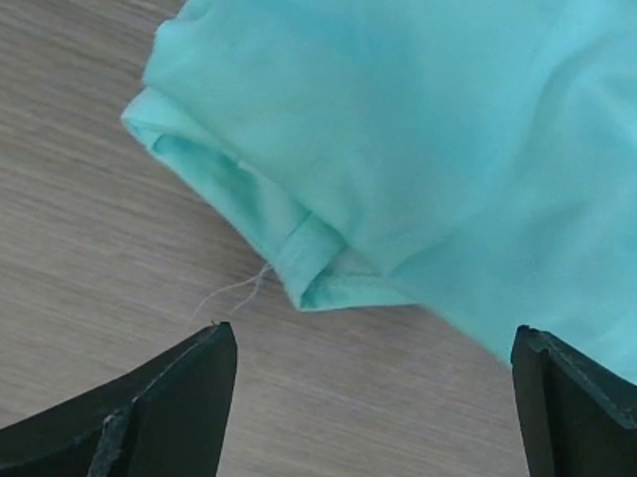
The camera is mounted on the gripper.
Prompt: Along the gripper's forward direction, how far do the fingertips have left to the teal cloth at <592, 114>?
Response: 76 millimetres forward.

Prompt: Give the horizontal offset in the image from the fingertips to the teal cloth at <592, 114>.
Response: Approximately 65 millimetres right.

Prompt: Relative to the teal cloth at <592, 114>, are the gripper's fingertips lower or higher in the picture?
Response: The gripper's fingertips are lower in the picture.

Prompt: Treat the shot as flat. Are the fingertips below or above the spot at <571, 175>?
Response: In the shot, the fingertips are below the spot at <571, 175>.

